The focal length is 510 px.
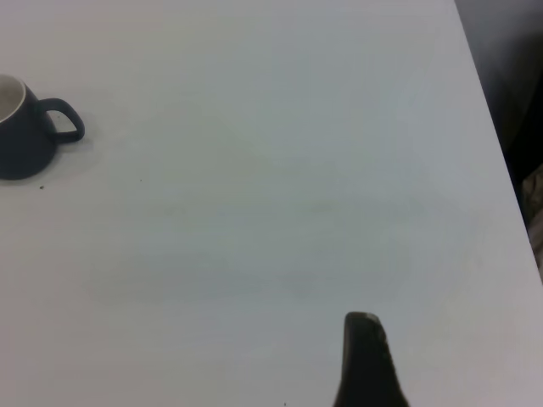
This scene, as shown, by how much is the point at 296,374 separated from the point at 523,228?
279 mm

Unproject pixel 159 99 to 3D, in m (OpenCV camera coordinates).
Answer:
(-0.133, -0.134, 0.639)

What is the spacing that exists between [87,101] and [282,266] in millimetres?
328

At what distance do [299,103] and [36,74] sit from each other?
34.0cm

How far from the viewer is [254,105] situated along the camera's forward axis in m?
0.632

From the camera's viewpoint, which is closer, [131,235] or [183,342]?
[183,342]

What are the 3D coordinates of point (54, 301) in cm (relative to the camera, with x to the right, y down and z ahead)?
(-20.4, 9.0, 50.1)

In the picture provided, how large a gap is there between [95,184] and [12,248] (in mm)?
106

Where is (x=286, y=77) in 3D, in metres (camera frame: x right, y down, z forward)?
(0.025, -0.166, 0.656)

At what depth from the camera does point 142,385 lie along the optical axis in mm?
457

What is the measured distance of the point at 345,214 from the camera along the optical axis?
547 millimetres

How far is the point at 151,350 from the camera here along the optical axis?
47.4 cm

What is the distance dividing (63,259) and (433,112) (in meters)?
0.448

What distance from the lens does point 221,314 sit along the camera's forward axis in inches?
19.32

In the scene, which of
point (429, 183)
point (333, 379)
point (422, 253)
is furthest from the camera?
point (429, 183)

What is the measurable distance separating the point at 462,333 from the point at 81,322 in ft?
1.160

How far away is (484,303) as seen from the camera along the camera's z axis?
0.492 meters

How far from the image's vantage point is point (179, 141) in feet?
1.982

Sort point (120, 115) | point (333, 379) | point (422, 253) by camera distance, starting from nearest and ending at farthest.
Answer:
point (333, 379), point (422, 253), point (120, 115)

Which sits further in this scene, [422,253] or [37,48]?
[37,48]

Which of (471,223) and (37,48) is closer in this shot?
(471,223)

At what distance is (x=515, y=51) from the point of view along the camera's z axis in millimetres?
876

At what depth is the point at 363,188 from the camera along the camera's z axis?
56.4cm
